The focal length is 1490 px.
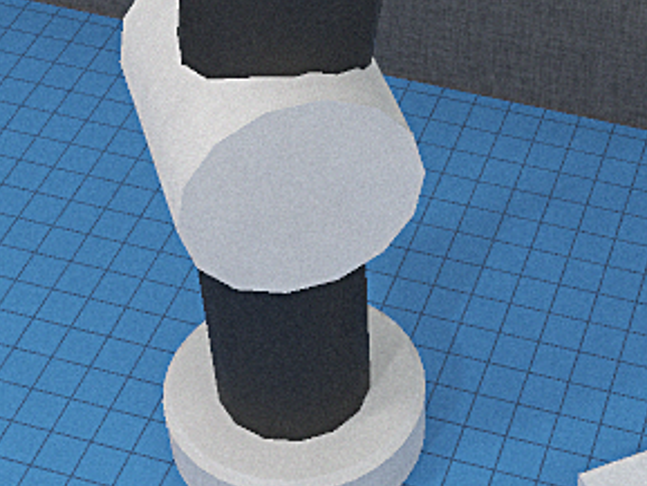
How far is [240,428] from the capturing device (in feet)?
1.996

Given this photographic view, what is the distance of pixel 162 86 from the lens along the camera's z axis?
49.8 centimetres

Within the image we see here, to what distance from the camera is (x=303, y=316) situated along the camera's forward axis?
1.806ft

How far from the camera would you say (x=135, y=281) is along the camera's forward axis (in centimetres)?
71.7

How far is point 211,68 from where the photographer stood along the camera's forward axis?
18.78 inches

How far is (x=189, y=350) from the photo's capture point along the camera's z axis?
63.9 cm

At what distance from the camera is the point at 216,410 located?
0.615 meters
